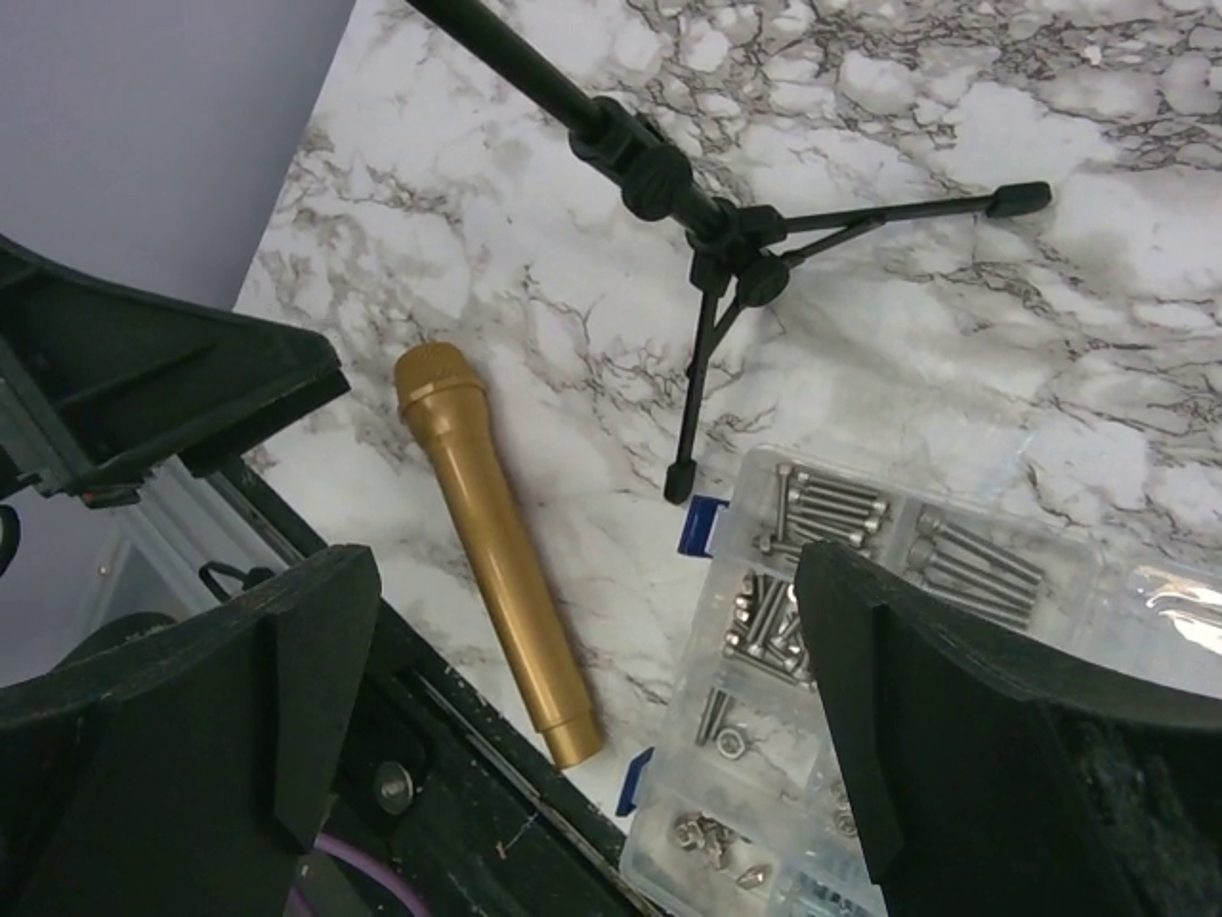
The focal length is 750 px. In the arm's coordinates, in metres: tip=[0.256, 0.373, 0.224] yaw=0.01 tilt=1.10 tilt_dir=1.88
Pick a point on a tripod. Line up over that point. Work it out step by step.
Tripod: pixel (732, 237)
Spot straight below the gripper: (843, 566)
Gap right in the image ≈ -0.017 m
Gap up in the image ≈ 0.124 m
Image right, in the arm's axes = (cos(yaw), sin(yaw)) = (cos(0.01), sin(0.01)) = (1.000, 0.010)
Image up, in the arm's axes = (-sin(yaw), cos(yaw)) = (-0.010, 1.000)
Move = gap right × image right + gap up × image up = -0.017 × (1.000, 0.010) + 0.124 × (-0.010, 1.000) = (-0.018, 0.124) m
Goal = tip + move = (0.256, 0.373) + (-0.018, 0.124) = (0.238, 0.497) m
Length of the move = √((-0.018)² + 0.124²) = 0.125 m
Lined up before moving (within 0.02 m)? 0.125 ≥ 0.02, so no
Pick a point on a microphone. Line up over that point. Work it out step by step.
Microphone: pixel (443, 402)
Spot straight below the gripper: (843, 566)
Gap right in the image ≈ -0.191 m
Gap up in the image ≈ 0.089 m
Image right, in the arm's axes = (cos(yaw), sin(yaw)) = (cos(0.01), sin(0.01)) = (1.000, 0.010)
Image up, in the arm's axes = (-sin(yaw), cos(yaw)) = (-0.010, 1.000)
Move = gap right × image right + gap up × image up = -0.191 × (1.000, 0.010) + 0.089 × (-0.010, 1.000) = (-0.192, 0.087) m
Goal = tip + move = (0.256, 0.373) + (-0.192, 0.087) = (0.064, 0.460) m
Length of the move = √((-0.192)² + 0.087²) = 0.211 m
Lined up before moving (within 0.02 m)? 0.211 ≥ 0.02, so no
